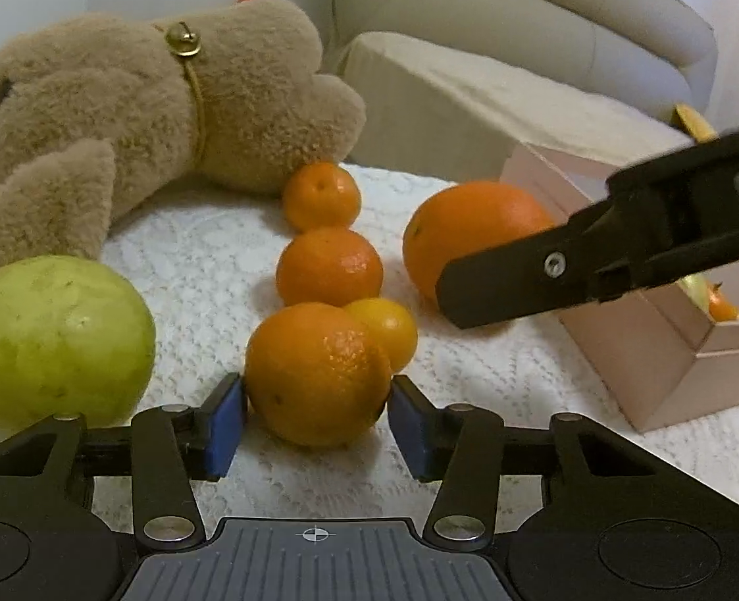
* **3D distance between the point at (x=266, y=70) and the point at (x=703, y=467):** 0.306 m
* **3D distance between the point at (x=516, y=336) and the point at (x=671, y=371):** 0.085 m
* **3D distance between the point at (x=603, y=116) and the point at (x=390, y=6):** 0.664 m
* **the point at (x=168, y=320) distance from lens:** 0.192 m
* **closer one (the point at (x=266, y=70), the point at (x=390, y=6)):** the point at (x=266, y=70)
